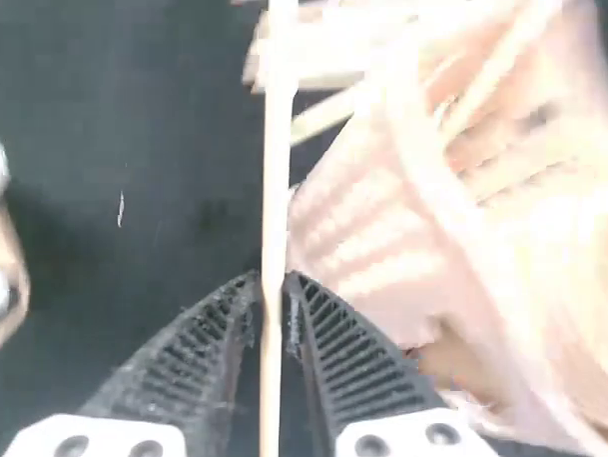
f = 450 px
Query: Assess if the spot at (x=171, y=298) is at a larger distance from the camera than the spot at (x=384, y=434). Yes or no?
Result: Yes.
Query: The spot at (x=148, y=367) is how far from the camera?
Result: 93 mm.
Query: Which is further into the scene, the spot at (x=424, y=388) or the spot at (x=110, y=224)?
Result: The spot at (x=110, y=224).
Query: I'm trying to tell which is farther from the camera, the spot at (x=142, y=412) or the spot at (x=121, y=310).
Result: The spot at (x=121, y=310).
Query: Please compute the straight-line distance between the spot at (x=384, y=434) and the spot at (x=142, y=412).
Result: 44 mm.
